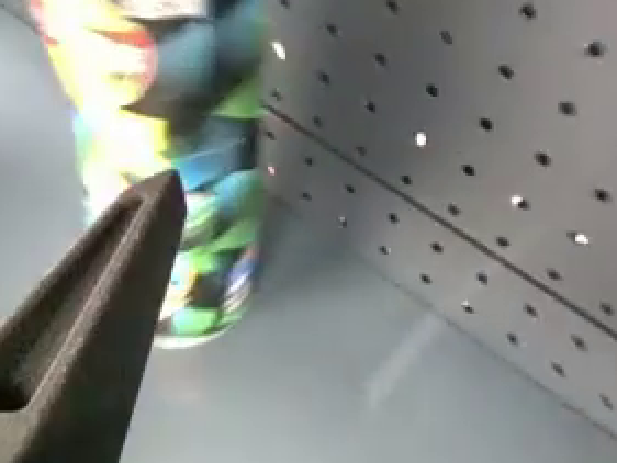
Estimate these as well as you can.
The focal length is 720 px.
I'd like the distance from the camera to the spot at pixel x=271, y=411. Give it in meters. About 0.332 meters.
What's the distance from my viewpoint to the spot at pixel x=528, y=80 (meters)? About 0.238 meters.
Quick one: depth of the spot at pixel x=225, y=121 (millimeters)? About 245 millimeters.
